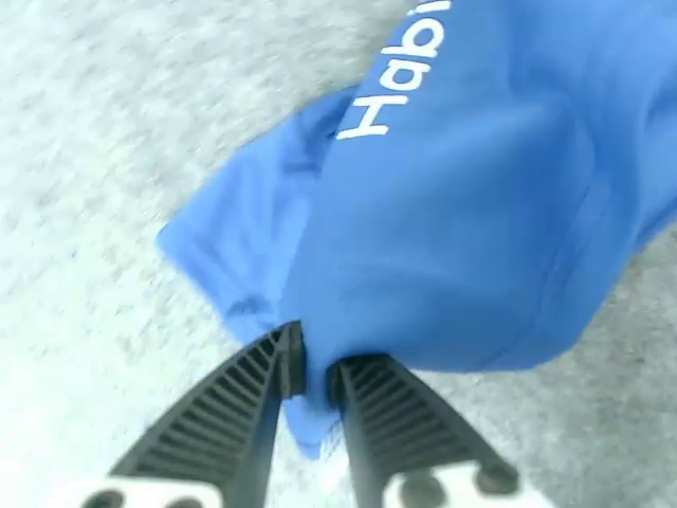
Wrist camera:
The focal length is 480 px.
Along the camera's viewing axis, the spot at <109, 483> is 7 cm out.
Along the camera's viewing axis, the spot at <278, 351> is 12 cm out.
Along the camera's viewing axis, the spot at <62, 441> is 29 cm out.
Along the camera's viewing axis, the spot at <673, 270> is 22 cm out.
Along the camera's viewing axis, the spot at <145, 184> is 26 cm out.
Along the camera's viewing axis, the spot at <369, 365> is 11 cm out.
